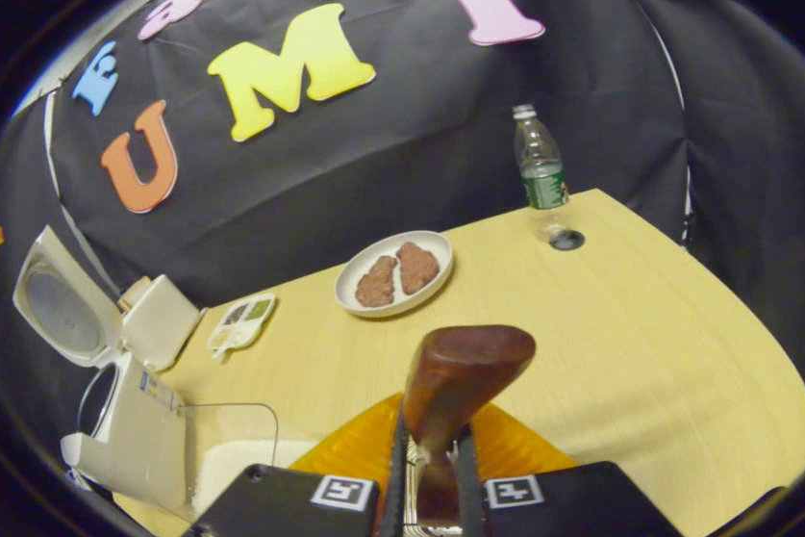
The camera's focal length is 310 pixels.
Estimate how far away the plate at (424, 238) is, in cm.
51.2
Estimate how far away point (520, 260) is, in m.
0.426
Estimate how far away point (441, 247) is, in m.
0.498
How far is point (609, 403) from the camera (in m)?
0.210
